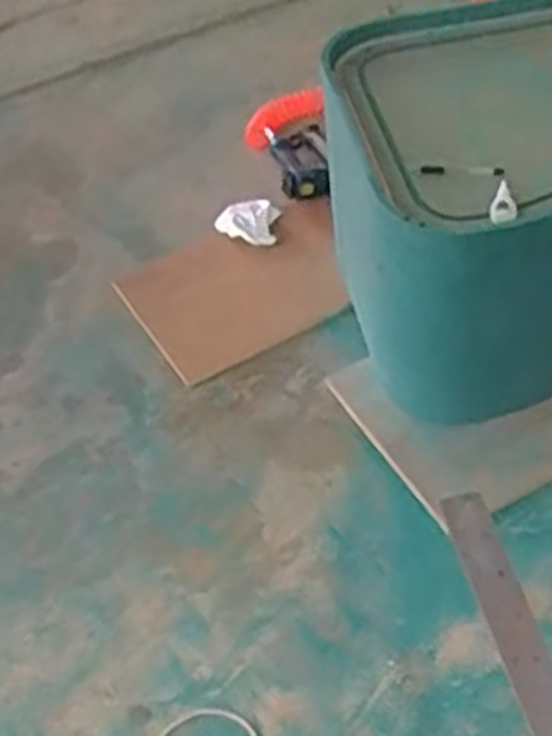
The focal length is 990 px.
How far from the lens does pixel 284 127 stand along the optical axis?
2037mm

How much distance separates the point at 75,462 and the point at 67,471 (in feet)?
0.068

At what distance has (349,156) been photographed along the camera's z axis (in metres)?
1.521

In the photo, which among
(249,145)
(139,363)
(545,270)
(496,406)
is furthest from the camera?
(249,145)

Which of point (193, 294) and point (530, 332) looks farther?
point (193, 294)

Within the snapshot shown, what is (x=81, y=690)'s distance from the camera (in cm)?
138.0

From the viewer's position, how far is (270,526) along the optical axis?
4.935ft

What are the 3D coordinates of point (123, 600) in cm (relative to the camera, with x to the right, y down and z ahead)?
(-22.7, 34.6, 147.4)

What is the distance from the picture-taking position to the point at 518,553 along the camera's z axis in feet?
4.673

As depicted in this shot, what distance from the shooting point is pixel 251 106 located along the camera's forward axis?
2133 mm

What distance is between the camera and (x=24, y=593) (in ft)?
4.917

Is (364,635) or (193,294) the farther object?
(193,294)

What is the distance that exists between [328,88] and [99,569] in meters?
0.831

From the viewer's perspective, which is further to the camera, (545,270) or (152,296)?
(152,296)

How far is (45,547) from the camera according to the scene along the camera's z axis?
5.033ft

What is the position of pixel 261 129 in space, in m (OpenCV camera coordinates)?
(-0.027, -0.483, 2.042)

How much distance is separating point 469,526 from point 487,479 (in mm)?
1043

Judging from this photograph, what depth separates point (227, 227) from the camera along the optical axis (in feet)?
6.150

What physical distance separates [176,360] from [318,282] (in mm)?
300

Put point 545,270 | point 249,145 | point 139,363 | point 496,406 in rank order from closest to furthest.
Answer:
point 545,270
point 496,406
point 139,363
point 249,145

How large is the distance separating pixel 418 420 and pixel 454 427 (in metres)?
0.058

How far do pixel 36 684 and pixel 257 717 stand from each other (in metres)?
0.316

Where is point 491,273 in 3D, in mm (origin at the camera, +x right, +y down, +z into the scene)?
(294, -128, 1343)
